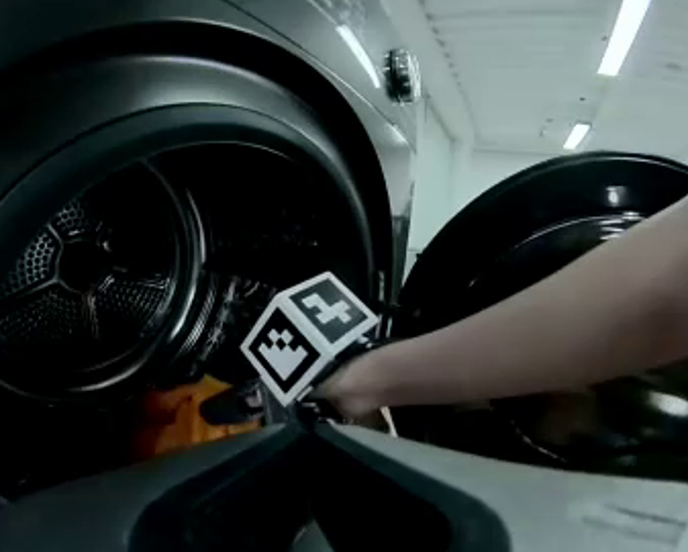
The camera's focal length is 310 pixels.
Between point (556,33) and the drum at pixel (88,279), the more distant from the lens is point (556,33).
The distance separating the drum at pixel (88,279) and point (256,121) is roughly 0.541 m.
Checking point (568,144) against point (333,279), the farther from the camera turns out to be point (568,144).
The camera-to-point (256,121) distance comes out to 0.153 m.
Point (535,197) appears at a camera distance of 0.270 m.
